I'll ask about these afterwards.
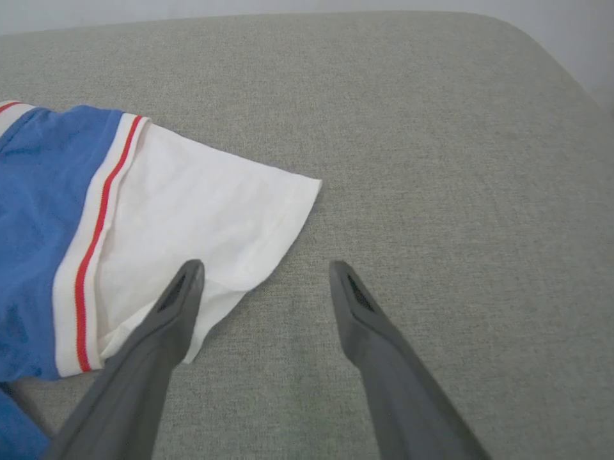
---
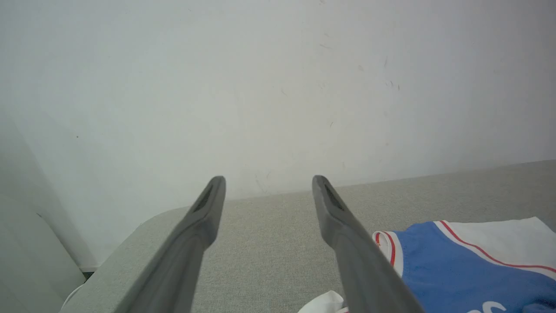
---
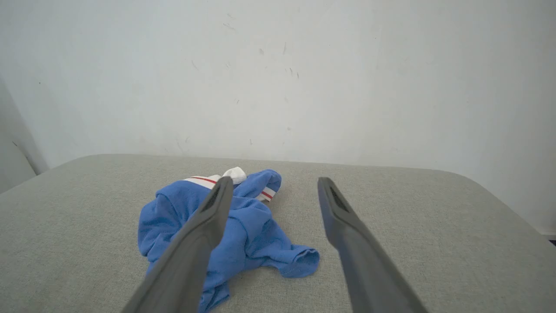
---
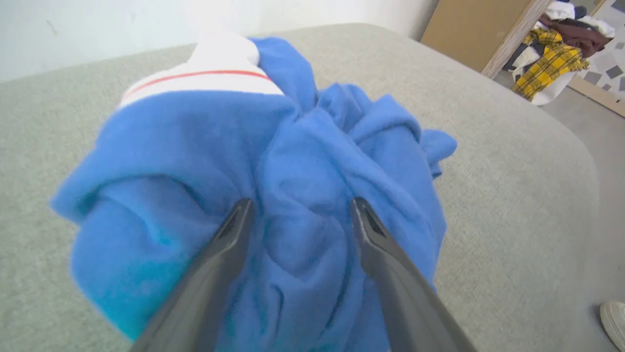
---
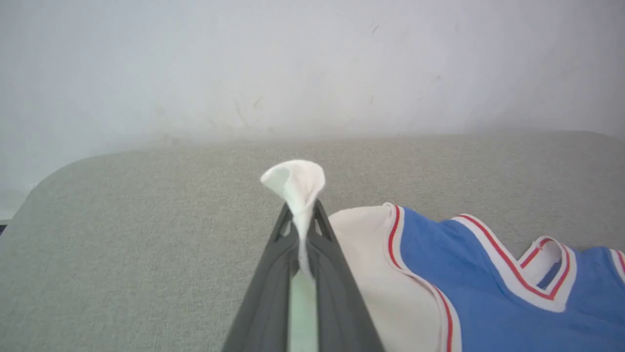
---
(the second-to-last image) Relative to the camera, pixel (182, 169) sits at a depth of 3.4 in.
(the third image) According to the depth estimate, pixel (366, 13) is 19.3 in from the camera.
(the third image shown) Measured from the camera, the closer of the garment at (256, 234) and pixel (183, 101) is the garment at (256, 234).
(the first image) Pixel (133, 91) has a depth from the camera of 9.4 in.
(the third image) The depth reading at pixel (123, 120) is 29.3 in.
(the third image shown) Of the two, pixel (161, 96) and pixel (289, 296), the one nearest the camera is pixel (289, 296).
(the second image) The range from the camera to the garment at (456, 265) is 9.2 in.
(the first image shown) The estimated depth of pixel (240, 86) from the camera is 9.8 in.
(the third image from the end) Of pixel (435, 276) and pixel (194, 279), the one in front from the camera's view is pixel (194, 279).
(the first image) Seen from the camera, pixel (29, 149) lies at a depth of 7.3 in.
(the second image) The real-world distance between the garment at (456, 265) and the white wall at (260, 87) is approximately 20.1 in.
